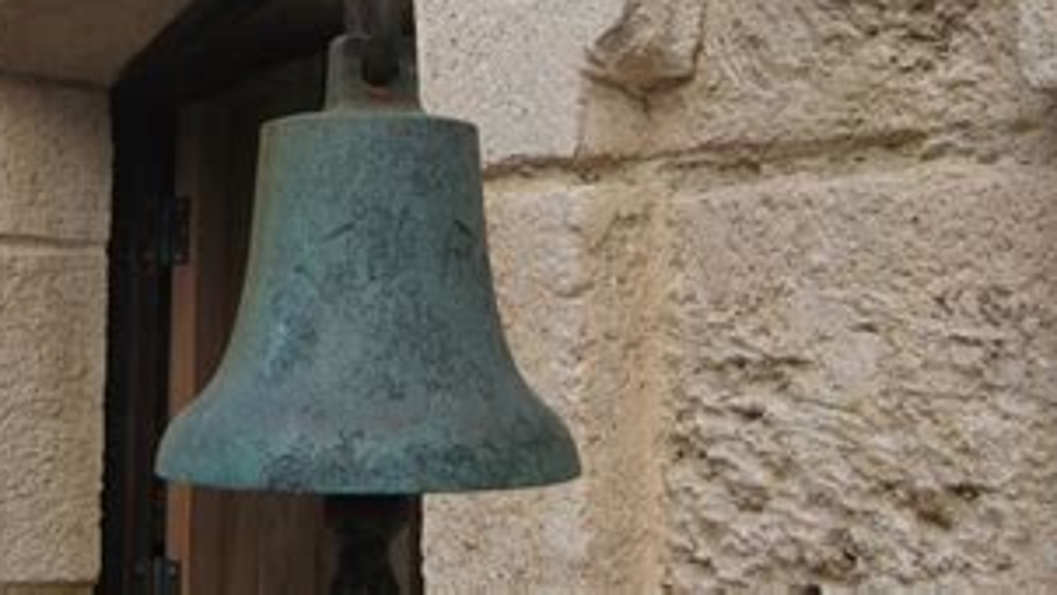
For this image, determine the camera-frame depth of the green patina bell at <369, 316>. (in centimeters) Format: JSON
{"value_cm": 138.1}
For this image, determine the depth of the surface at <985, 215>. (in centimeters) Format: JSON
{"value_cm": 149.0}
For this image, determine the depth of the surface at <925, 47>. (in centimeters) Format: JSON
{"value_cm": 153.8}
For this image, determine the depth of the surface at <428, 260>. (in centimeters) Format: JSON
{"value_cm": 140.1}
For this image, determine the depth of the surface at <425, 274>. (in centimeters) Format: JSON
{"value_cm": 139.8}
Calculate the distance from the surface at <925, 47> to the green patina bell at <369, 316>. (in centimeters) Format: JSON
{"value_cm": 35.3}
